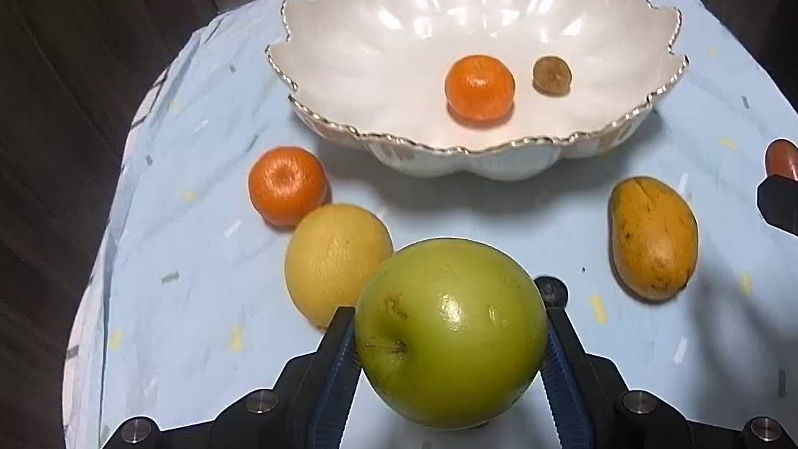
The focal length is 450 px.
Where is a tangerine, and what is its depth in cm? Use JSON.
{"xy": [481, 87], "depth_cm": 27.2}
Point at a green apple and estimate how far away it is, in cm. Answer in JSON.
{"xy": [448, 319], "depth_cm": 9.1}
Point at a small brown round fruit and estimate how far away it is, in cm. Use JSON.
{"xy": [553, 74], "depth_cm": 29.3}
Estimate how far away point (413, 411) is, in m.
0.093
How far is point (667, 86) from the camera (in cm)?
23.0
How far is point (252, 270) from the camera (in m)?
0.242
